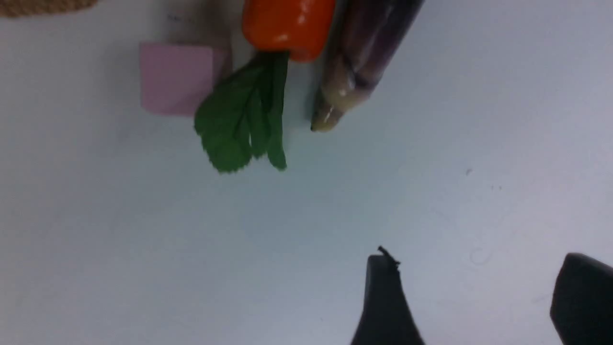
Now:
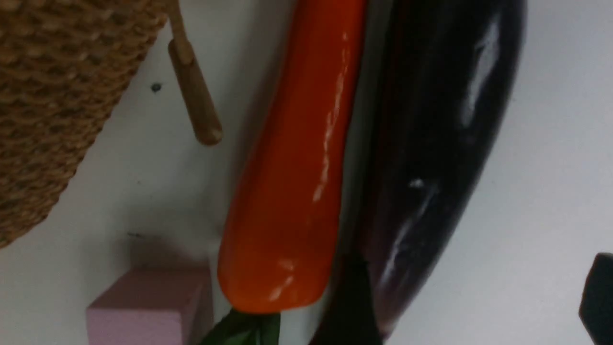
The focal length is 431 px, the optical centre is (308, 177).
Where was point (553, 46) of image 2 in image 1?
out of view
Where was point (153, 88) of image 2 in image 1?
out of view
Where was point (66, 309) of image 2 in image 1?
[114, 79]
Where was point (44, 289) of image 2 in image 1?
[97, 61]
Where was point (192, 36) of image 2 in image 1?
out of view
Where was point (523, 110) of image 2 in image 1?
out of view
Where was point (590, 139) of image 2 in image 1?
out of view
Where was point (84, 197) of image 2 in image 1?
out of view
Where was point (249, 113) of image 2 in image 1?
out of view
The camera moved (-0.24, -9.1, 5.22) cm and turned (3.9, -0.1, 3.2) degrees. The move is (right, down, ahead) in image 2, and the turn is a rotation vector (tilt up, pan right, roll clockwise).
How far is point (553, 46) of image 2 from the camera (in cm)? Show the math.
In image 1: out of view, so can't triangulate
Depth ≈ 16.0 cm
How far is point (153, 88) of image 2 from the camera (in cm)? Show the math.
In image 1: out of view, so can't triangulate
Depth ≈ 17.5 cm
